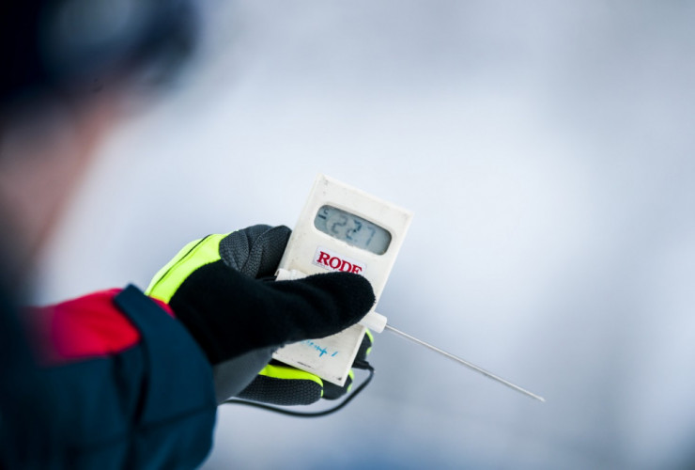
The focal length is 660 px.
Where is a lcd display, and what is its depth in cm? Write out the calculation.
Pixel: (352, 229)
Endpoints: (316, 214), (388, 244)
Apparent size = sqrt((388 - 316)^2 + (244 - 214)^2) = 78 px
Physical size: about 4.3 cm
Distance from the camera = focal length * physical size / apparent size = 660 * 4.3 / 78 = 36.4 cm
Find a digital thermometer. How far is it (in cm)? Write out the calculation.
Pixel: (350, 250)
Endpoints: (326, 177), (345, 382)
Apparent size = sqrt((345 - 326)^2 + (382 - 177)^2) = 206 px
Physical size: about 11.4 cm
Distance from the camera = focal length * physical size / apparent size = 660 * 11.4 / 206 = 36.5 cm
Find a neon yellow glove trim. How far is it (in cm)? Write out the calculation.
Pixel: (184, 266)
Endpoints: (148, 295), (227, 233)
Apparent size = sqrt((227 - 148)^2 + (295 - 233)^2) = 100 px
Physical size: about 4.9 cm
Distance from the camera = focal length * physical size / apparent size = 660 * 4.9 / 100 = 32.3 cm
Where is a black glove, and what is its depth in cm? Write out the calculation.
Pixel: (252, 301)
Endpoints: (150, 284), (368, 310)
Apparent size = sqrt((368 - 150)^2 + (310 - 284)^2) = 220 px
Physical size: about 10.1 cm
Distance from the camera = focal length * physical size / apparent size = 660 * 10.1 / 220 = 30.3 cm
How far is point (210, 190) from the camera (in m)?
0.446
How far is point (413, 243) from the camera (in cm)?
45.1
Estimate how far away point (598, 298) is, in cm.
46.3
